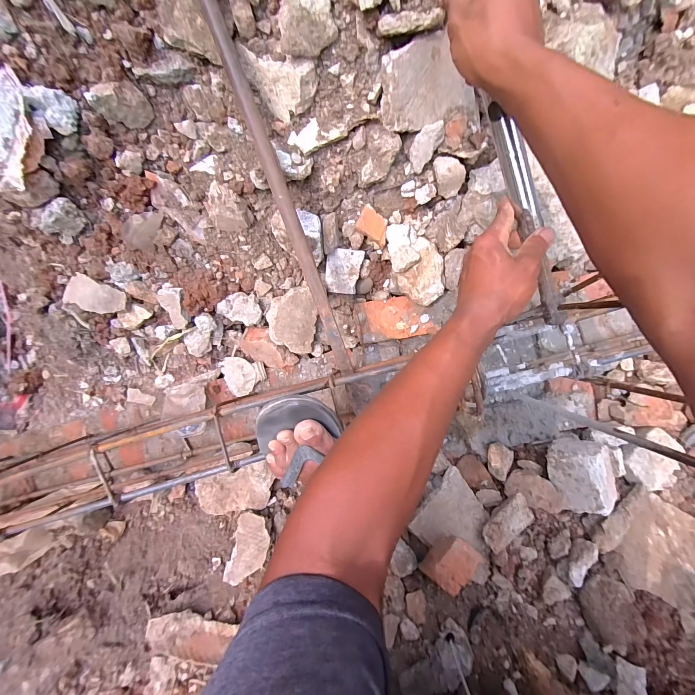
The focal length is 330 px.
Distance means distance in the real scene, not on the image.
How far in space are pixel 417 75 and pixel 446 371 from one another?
0.44m

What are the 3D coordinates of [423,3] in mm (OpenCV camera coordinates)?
(93, -424, 407)

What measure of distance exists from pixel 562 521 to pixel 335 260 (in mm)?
609

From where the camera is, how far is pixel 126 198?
0.47 metres

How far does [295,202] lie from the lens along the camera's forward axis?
54.1 centimetres

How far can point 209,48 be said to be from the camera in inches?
17.28

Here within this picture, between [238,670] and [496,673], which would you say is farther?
[496,673]

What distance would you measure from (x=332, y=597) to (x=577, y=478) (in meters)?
0.51

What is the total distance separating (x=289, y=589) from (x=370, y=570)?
0.05 metres

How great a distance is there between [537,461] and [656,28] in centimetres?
69.3

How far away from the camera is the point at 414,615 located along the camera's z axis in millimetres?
506

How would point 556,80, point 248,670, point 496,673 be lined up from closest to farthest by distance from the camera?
point 248,670 < point 556,80 < point 496,673

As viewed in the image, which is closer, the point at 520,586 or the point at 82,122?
the point at 82,122

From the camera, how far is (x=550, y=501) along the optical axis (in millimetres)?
524

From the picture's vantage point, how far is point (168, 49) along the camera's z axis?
0.44 meters

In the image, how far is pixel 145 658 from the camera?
1.546 ft

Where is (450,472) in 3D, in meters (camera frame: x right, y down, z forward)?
(0.174, 0.212, 0.553)

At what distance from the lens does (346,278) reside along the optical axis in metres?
0.56

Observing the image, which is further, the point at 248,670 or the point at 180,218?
the point at 180,218

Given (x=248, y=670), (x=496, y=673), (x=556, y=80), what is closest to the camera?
(x=248, y=670)

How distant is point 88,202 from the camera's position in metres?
0.48

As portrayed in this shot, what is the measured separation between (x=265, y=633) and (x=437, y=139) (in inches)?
23.04

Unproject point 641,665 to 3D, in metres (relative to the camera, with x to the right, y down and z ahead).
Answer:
(0.455, 0.491, 0.503)
